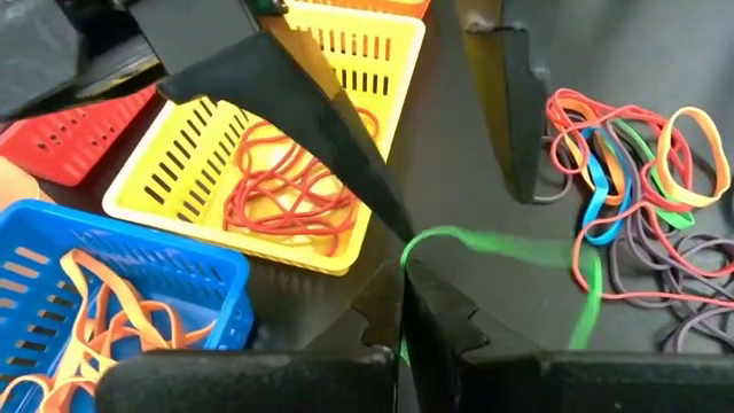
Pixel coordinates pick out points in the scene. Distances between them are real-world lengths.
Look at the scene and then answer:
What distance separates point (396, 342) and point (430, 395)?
0.022 m

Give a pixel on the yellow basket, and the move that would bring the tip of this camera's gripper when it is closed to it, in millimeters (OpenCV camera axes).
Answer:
(185,172), offset (-108, -39, 86)

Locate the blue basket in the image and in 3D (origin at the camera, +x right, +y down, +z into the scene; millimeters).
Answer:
(127, 288), at (-120, 39, 182)

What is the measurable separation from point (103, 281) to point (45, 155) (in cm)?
7.9

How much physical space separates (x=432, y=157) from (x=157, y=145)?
0.151 meters

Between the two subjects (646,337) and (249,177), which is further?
(249,177)

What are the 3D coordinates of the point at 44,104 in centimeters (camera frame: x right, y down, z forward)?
(-7.3, -2.3, 8.2)

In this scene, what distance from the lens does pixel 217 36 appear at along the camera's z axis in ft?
0.256

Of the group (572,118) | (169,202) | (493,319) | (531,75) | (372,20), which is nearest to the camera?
(493,319)

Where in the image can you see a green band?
(505, 246)

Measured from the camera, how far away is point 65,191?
230mm

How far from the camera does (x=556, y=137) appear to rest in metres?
0.230

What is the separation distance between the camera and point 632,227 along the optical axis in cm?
20.0

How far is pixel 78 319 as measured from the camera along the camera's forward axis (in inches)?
6.59

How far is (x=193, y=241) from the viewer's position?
14.7 centimetres

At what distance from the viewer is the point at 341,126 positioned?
0.095 m

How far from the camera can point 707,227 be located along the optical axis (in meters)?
0.202

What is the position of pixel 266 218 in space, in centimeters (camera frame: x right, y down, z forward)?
(-5.8, 0.5, 20.7)

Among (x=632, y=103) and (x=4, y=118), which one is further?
(x=632, y=103)

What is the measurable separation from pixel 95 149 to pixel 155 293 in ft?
0.350
